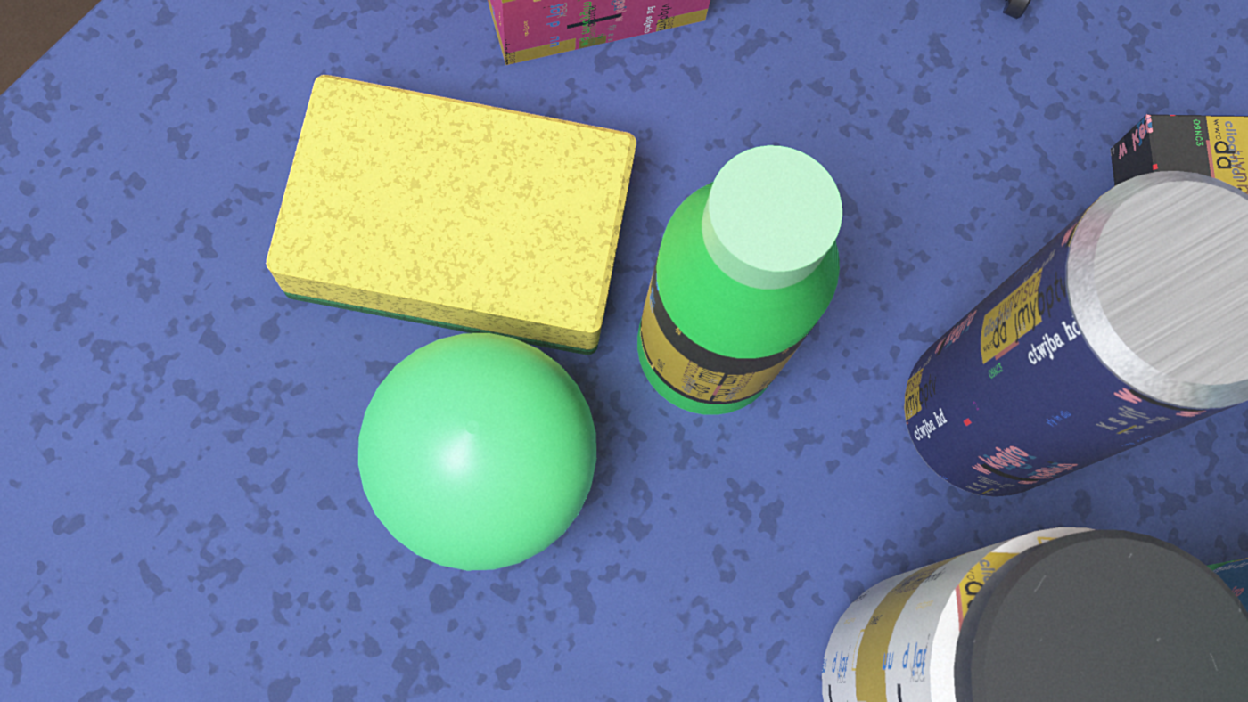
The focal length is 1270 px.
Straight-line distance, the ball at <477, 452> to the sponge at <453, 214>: 3 in.
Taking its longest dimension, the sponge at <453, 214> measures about 4 in.
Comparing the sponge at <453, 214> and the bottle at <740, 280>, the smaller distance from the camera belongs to the bottle.
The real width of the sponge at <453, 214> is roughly 3 in.
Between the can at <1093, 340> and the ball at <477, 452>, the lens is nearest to the can.
